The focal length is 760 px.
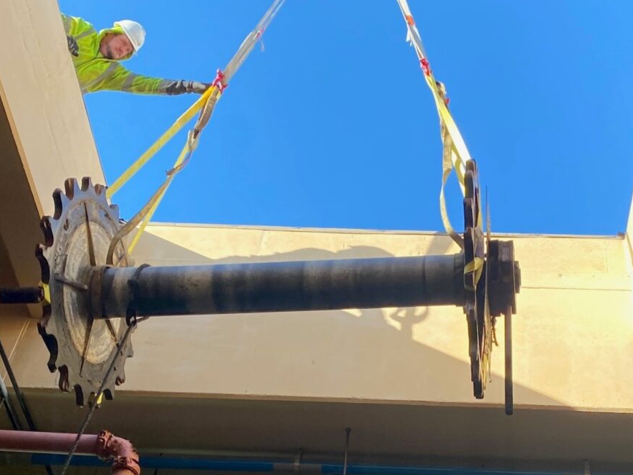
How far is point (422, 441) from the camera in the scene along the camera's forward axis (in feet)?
20.6

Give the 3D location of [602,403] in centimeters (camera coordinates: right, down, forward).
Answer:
(211, 123, 558)

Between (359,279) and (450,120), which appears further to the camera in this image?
(450,120)

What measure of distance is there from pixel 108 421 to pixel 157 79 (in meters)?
3.12

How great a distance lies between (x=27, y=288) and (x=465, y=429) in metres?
3.89

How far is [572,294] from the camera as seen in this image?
20.5 ft

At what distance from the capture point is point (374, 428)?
20.3 feet

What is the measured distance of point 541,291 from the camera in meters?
6.29

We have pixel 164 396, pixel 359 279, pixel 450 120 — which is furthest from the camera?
pixel 164 396

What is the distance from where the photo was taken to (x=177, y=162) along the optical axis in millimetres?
4868

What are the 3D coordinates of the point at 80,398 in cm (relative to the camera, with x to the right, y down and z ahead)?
(-117, 79, 373)

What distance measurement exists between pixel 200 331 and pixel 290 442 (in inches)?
48.7

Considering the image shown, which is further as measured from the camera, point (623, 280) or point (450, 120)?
point (623, 280)

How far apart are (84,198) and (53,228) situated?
0.48 meters

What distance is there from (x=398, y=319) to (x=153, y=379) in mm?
2042

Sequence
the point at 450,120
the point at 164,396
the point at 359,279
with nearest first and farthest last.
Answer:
1. the point at 359,279
2. the point at 450,120
3. the point at 164,396

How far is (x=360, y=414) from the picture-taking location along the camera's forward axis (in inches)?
238

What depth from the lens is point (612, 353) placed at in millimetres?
5856

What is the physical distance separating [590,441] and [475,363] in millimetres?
3326

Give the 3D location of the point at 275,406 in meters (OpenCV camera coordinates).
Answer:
(-0.32, 1.34, 6.00)

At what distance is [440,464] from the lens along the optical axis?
254 inches

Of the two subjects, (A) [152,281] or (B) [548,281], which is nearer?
(A) [152,281]

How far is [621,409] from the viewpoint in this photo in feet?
18.2
